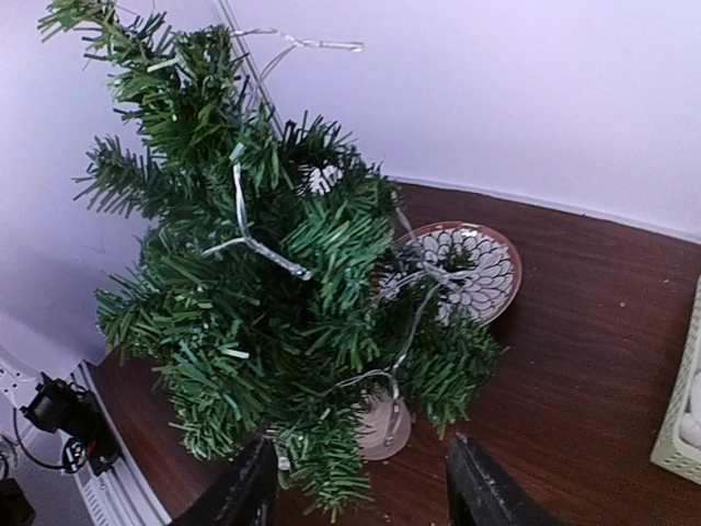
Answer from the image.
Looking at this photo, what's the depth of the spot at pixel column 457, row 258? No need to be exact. Approx. 255 mm
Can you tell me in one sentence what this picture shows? A small artificial Christmas tree with a clear wire of lights stands in front of a patterned round dish, with dark gripper fingers at the bottom edge and part of a pale basket at the right.
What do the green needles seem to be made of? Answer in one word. Plastic
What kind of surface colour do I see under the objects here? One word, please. Brown
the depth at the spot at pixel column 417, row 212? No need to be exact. Approx. 661 mm
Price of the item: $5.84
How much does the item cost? It costs $5.84
